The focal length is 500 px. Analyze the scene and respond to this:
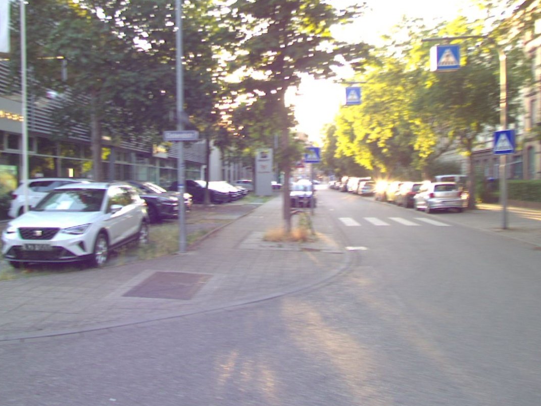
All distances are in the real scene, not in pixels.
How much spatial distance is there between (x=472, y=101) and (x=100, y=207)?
2097cm

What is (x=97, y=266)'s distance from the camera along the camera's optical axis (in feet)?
28.8

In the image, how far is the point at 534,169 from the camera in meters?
42.1

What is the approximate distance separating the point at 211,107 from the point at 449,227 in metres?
10.2

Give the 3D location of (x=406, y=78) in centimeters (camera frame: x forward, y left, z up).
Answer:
(3225, -848, 763)

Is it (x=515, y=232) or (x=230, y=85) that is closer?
(x=230, y=85)

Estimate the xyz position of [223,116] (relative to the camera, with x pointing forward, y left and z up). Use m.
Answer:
(13.16, 1.25, 2.23)

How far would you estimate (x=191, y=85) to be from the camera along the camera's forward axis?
12439 mm

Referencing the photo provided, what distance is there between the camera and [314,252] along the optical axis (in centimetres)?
1211

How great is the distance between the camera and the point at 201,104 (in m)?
12.0

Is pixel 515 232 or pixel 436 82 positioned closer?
pixel 515 232

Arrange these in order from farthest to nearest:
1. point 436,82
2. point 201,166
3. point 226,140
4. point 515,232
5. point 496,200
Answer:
point 201,166 → point 496,200 → point 226,140 → point 436,82 → point 515,232

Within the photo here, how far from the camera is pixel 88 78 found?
11.5m

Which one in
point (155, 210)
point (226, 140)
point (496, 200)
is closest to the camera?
point (155, 210)

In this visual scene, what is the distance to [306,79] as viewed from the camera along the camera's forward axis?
486 inches

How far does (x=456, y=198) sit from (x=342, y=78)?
12.7 meters

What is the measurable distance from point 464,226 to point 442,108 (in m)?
10.4

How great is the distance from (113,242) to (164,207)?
8.14m

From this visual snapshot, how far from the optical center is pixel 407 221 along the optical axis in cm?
2046

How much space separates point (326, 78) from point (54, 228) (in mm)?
8810

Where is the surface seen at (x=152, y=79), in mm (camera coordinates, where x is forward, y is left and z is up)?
(11368, 2733, 2761)

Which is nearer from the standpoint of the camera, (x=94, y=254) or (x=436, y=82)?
(x=94, y=254)

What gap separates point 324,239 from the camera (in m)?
14.0
